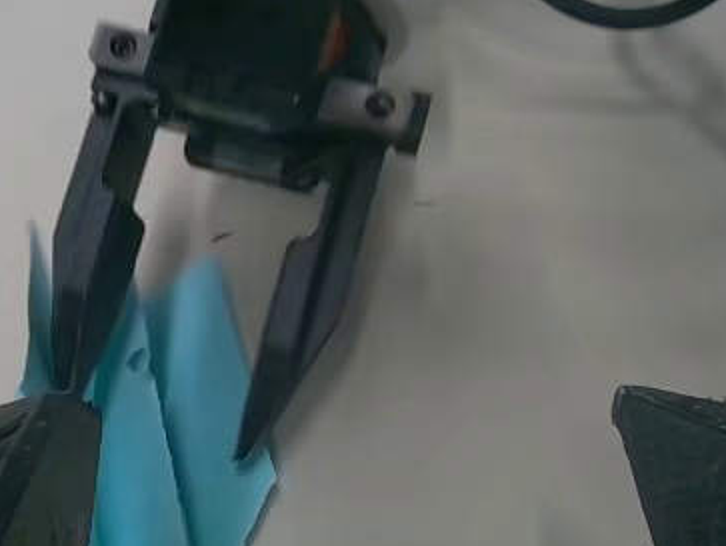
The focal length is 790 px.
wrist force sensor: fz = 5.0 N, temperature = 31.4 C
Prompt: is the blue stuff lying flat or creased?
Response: creased and folded

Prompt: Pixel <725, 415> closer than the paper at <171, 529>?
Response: yes

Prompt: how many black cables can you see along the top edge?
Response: there's one, curving in at the top right.

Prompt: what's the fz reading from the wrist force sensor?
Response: 5.0 N

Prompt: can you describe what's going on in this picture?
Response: a black two-fingered robot gripper reaches down from the top over a pale surface, with its fingertips at a piece of light blue, paper-like material on the left. dark finger tips from the camera's own gripper poke in at the lower left and lower right. part of a black cable shows at the top right.

